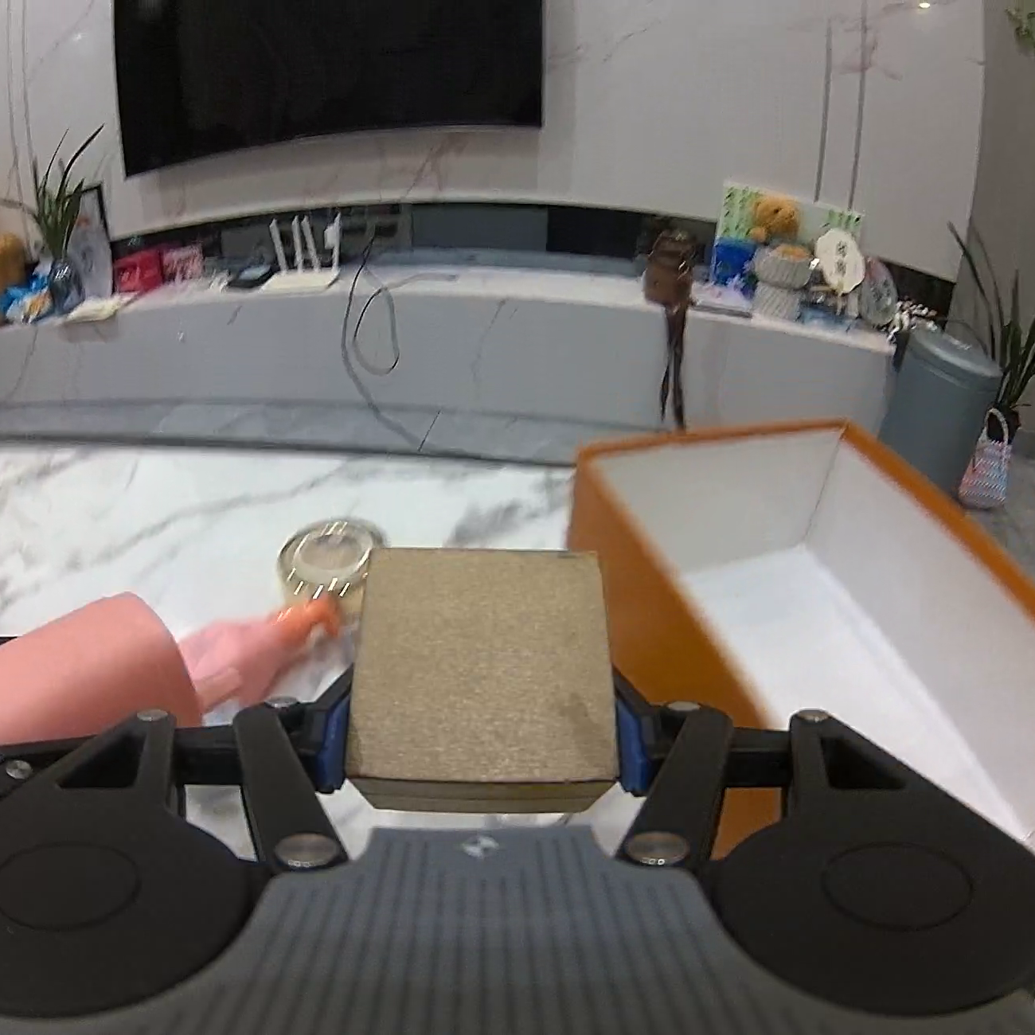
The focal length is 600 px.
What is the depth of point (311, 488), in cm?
48.1
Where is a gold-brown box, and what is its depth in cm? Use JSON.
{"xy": [486, 677], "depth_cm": 12.0}
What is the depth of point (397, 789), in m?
0.11
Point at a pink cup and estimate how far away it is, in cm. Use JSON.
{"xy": [80, 669], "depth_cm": 12.7}
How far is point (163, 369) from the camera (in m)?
1.48
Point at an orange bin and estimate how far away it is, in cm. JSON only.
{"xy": [852, 590], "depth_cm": 37.2}
